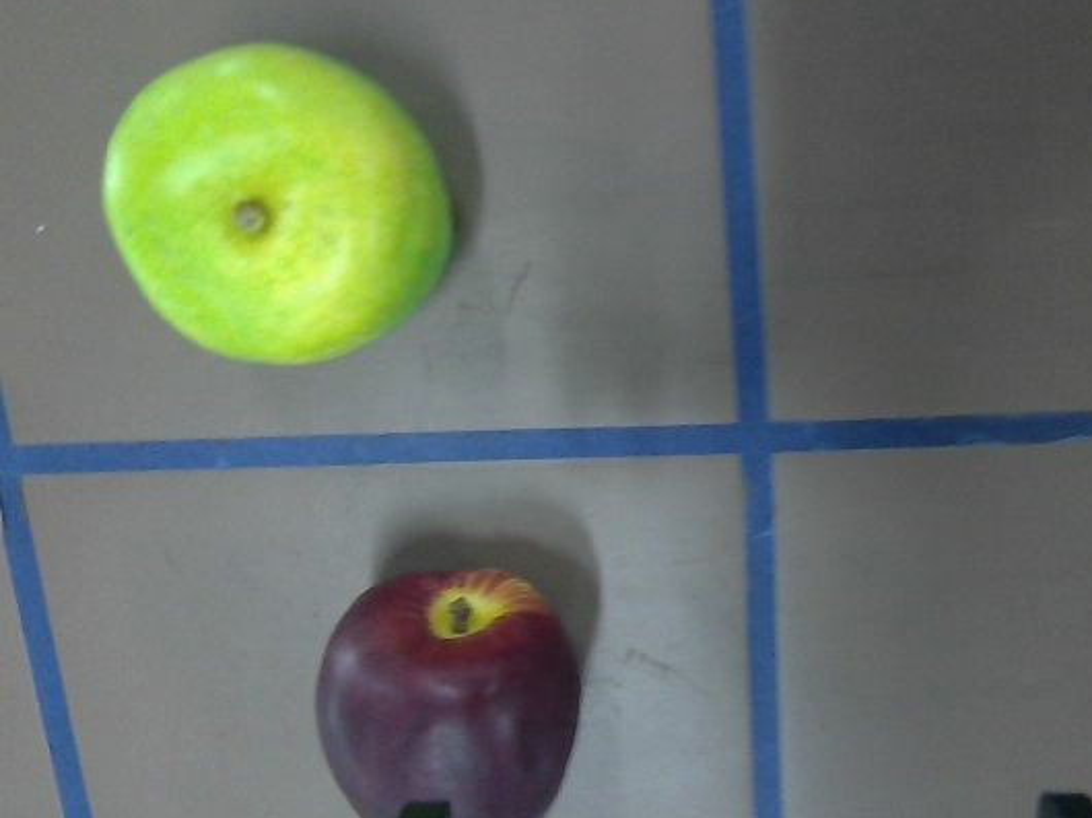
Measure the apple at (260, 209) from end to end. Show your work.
True span ~ 7.6 cm
Edge pixels: (132, 274), (420, 130)
Apparent span = sqrt((420 - 132)**2 + (274 - 130)**2) = 322 px
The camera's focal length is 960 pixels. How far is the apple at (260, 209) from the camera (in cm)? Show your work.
Depth = focal length * true span / apparent span = 960 * 7.6 / 322 = 22.7 cm
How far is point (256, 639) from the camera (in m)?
0.299
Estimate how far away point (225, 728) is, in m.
0.306
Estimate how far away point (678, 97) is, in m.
0.262
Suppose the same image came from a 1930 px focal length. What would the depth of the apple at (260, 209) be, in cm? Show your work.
Depth = focal length * true span / apparent span = 1930 * 7.6 / 322 = 45.6 cm
